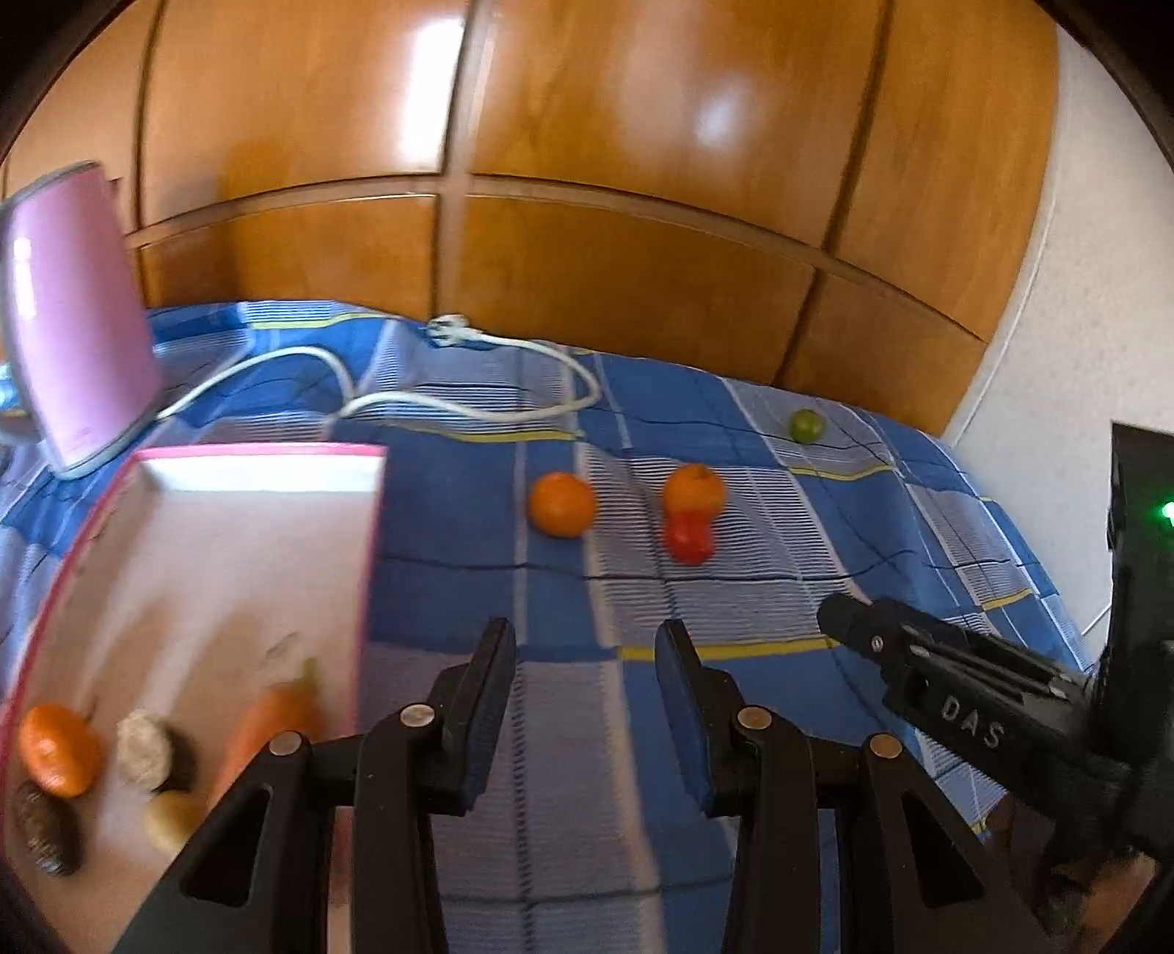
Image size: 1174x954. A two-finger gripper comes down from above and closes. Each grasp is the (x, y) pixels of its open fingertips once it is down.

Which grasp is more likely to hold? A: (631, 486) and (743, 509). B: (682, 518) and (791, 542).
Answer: A

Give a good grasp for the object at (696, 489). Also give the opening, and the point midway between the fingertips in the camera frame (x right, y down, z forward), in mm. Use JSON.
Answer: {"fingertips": [[637, 507], [737, 506]], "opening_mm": 71, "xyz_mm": [65, -3, 269]}

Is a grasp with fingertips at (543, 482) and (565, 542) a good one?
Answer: Yes

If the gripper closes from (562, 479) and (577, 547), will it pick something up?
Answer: Yes

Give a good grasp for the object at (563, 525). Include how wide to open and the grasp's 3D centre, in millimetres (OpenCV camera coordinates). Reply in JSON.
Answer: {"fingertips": [[510, 508], [612, 510]], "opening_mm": 58, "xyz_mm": [-11, -1, 248]}

